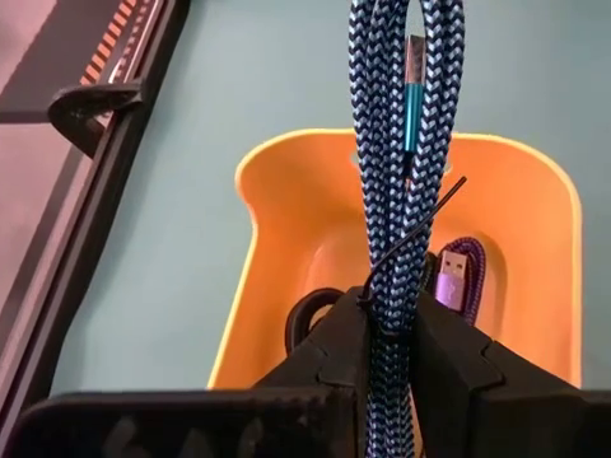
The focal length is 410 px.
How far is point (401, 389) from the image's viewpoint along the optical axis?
9.1cm

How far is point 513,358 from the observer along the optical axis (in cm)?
6.5

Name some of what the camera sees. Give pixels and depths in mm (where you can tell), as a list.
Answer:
- black tie (413,235)
- orange tray (273,218): 214 mm
- dark purple-blue cable (460,270)

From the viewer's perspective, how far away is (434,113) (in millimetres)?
77

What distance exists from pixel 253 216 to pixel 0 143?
2.073 m

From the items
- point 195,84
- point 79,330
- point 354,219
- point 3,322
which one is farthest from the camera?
point 3,322

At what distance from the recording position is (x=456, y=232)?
21.4 centimetres

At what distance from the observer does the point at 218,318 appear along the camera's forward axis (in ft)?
0.822

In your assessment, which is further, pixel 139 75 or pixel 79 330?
pixel 139 75

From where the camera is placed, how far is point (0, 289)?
4.975 ft

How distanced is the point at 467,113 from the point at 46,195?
1737 millimetres

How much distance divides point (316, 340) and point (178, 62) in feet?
1.122

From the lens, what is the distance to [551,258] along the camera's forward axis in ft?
0.500

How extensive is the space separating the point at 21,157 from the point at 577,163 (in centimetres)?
202.1

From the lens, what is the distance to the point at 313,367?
0.064 metres

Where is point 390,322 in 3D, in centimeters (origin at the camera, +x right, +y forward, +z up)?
(1.8, 8.8, -2.0)

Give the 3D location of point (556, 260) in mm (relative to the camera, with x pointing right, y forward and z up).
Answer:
(96, 147, -12)

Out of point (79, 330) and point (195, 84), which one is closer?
point (79, 330)
